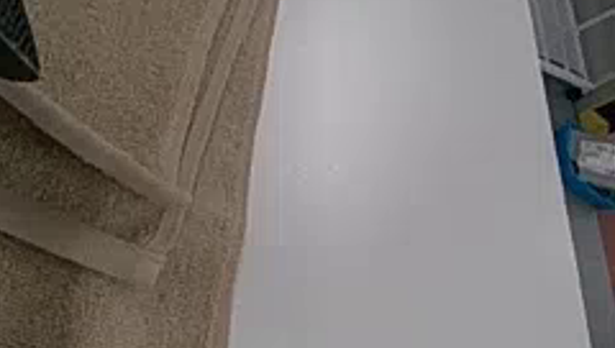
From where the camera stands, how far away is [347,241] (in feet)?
1.046

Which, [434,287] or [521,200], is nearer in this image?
[434,287]

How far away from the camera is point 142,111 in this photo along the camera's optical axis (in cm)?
25.6

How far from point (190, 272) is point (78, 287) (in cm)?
5.0

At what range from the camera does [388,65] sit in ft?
1.286

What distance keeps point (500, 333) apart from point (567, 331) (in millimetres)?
69

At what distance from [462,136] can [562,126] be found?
1967mm

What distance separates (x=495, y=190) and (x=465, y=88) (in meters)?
0.080

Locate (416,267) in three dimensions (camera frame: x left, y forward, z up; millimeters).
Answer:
(-65, 342, -58)

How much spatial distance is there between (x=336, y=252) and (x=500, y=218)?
0.149 m

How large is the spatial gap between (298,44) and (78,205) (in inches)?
7.21

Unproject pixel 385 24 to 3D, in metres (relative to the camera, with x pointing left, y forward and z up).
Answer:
(-0.054, 0.406, 0.104)

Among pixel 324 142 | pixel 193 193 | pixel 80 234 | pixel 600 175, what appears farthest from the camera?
pixel 600 175

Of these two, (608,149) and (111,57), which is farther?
(608,149)

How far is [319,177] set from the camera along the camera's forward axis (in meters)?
0.324

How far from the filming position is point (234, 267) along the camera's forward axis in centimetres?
25.8

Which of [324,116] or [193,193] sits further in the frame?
[324,116]

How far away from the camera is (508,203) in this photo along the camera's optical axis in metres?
0.412

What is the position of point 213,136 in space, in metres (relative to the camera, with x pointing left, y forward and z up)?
(0.047, 0.275, 0.018)

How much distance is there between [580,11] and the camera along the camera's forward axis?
2349mm

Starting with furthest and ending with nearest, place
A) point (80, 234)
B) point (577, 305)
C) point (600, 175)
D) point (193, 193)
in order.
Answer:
point (600, 175) > point (577, 305) > point (193, 193) > point (80, 234)

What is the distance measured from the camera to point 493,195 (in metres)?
0.405

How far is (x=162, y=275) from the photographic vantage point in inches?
9.30
